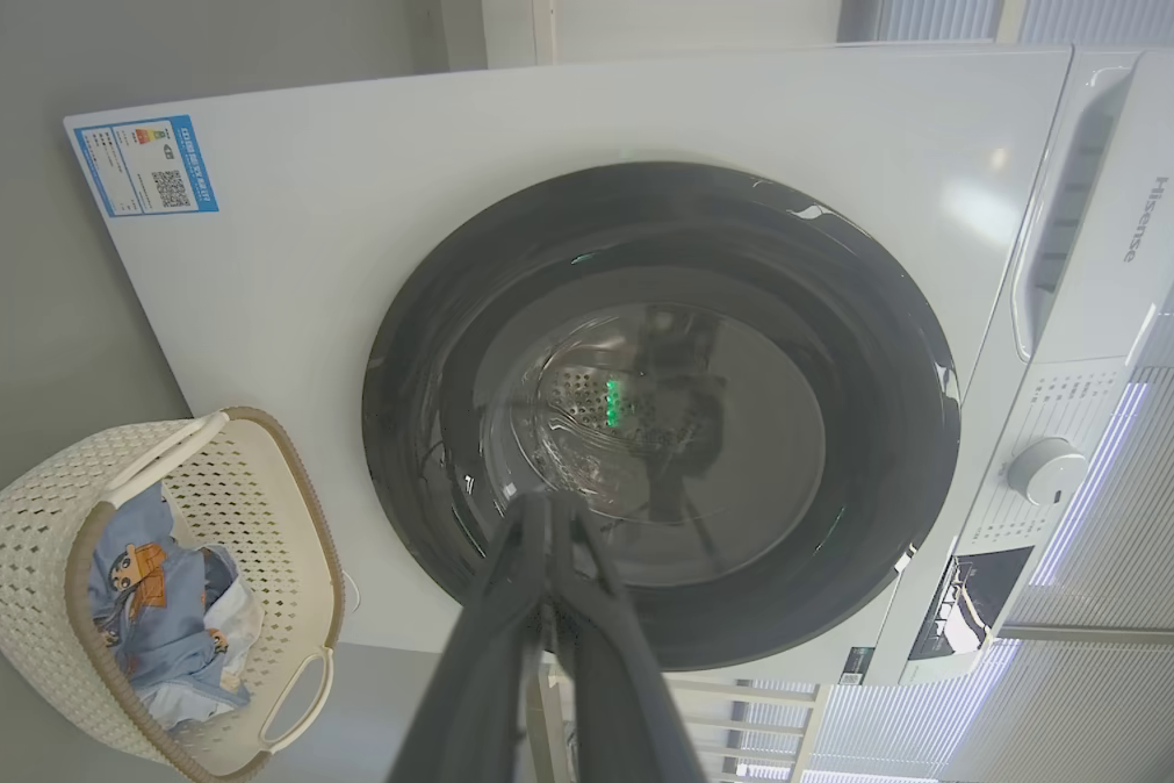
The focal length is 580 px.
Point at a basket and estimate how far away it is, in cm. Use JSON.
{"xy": [30, 546], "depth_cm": 33.8}
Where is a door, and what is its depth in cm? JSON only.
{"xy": [656, 419], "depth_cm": 50.5}
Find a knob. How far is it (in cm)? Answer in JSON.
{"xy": [1045, 471], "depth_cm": 41.6}
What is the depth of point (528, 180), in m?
0.381
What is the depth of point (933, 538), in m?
0.473
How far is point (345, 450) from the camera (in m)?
0.523
